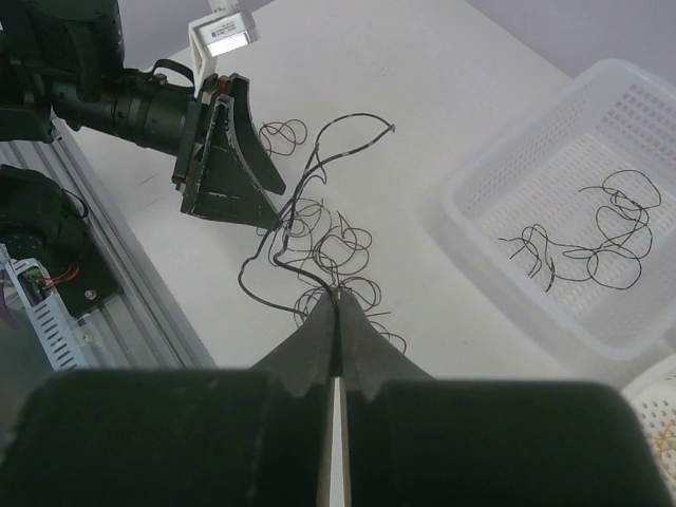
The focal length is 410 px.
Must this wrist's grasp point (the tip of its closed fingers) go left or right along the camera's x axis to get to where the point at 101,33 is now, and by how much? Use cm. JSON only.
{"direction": "left", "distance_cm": 16.1}

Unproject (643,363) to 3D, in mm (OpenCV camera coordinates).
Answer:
(362, 125, 485)

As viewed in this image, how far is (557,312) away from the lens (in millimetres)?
418

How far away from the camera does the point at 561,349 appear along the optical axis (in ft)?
1.64

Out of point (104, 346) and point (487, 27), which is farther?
point (487, 27)

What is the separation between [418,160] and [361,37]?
27.7 centimetres

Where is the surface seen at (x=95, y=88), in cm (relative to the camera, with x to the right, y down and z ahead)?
(-18.6, -13.0, 31.1)

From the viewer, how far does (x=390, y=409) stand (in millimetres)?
33

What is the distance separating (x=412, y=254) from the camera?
558 mm

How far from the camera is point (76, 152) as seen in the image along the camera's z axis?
64.5 centimetres

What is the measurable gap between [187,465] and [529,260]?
577 mm

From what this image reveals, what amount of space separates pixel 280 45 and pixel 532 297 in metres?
0.59

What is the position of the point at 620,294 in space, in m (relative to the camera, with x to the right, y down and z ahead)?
(0.354, 0.044, 0.515)

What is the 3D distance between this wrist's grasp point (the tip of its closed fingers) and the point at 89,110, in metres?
0.30

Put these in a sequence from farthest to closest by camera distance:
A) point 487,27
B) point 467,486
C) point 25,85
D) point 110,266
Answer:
1. point 487,27
2. point 110,266
3. point 25,85
4. point 467,486

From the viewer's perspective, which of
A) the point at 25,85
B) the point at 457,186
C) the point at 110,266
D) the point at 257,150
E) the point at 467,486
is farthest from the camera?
the point at 110,266

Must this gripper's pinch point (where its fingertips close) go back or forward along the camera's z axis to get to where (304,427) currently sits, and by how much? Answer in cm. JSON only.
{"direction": "back", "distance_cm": 10.2}

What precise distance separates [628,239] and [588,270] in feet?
0.26

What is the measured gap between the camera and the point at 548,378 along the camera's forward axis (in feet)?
1.60

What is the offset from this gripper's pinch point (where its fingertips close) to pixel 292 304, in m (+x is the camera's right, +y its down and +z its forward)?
(-0.060, 0.042, 0.386)

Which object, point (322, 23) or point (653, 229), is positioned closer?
point (653, 229)

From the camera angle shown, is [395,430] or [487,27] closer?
[395,430]

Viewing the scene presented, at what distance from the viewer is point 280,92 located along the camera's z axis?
67.8cm

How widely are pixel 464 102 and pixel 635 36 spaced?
0.23m

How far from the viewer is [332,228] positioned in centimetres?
57.7

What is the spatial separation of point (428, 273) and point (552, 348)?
176 millimetres

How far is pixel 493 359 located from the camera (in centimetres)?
50.0
